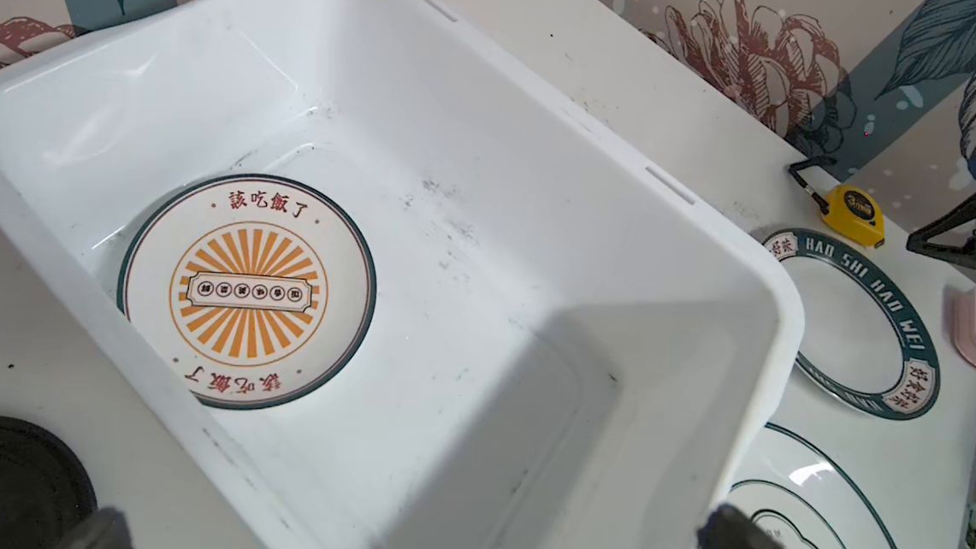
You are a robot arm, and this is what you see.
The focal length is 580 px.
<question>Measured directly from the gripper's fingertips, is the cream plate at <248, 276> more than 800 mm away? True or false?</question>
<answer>False</answer>
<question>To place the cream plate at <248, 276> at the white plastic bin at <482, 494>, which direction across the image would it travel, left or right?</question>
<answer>Right</answer>
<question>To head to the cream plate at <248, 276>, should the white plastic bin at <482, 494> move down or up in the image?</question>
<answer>Up</answer>
